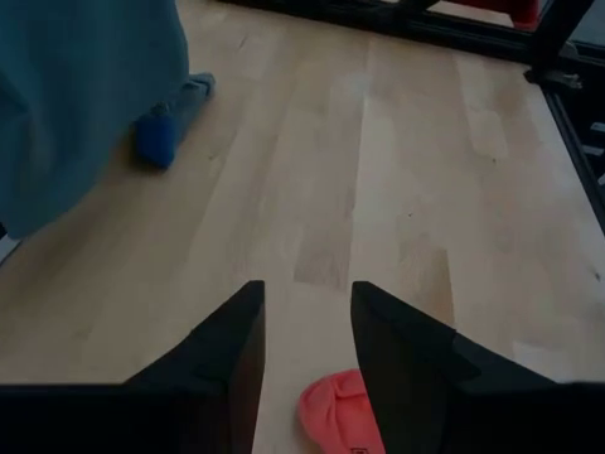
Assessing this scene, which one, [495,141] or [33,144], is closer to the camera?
[33,144]

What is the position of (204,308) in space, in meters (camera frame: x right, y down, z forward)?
(-0.072, 0.060, 0.294)

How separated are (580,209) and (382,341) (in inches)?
17.70

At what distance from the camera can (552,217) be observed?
0.425 metres

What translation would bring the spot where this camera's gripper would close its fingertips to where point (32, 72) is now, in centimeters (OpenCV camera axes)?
(-13.3, -9.6, 7.9)

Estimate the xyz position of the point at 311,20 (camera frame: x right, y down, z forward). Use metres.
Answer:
(0.014, -0.316, 0.630)

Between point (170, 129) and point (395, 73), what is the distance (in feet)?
1.107

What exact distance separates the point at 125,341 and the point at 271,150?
235 millimetres

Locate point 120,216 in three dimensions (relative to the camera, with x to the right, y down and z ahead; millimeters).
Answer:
(-154, -9, 334)

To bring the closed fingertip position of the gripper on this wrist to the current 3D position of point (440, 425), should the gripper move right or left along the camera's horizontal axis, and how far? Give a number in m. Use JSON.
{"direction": "right", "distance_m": 0.019}

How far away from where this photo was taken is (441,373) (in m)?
0.063

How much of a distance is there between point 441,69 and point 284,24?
0.238 m

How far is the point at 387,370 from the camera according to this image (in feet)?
0.272

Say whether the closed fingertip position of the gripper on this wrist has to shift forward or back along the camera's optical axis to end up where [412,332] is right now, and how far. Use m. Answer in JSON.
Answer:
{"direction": "back", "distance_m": 0.032}

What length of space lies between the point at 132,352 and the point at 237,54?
16.18 inches

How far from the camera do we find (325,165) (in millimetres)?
418

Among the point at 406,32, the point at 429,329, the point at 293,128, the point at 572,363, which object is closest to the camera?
the point at 429,329

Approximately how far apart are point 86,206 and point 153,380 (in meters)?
0.324

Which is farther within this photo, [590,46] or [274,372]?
[590,46]

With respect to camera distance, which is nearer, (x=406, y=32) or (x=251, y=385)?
(x=251, y=385)

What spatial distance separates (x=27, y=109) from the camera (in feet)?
0.624

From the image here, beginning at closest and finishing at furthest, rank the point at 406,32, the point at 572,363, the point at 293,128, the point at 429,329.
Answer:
1. the point at 429,329
2. the point at 572,363
3. the point at 293,128
4. the point at 406,32

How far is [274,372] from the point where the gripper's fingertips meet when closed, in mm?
183

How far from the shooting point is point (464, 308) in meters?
0.336

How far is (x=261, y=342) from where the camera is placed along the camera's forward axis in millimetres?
92

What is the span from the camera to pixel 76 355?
0.842 ft

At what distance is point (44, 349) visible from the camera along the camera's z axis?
254 millimetres
